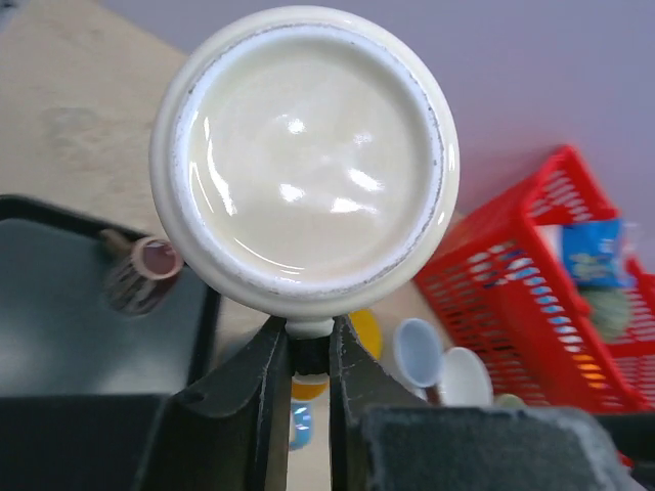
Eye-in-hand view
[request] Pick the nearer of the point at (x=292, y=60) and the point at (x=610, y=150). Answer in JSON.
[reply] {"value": "point at (x=292, y=60)"}
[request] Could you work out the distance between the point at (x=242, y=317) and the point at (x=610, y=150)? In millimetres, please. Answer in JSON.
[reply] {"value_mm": 685}
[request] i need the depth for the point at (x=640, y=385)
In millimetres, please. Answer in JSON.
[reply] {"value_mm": 702}
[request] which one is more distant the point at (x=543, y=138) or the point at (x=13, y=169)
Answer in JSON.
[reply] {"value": "point at (x=543, y=138)"}
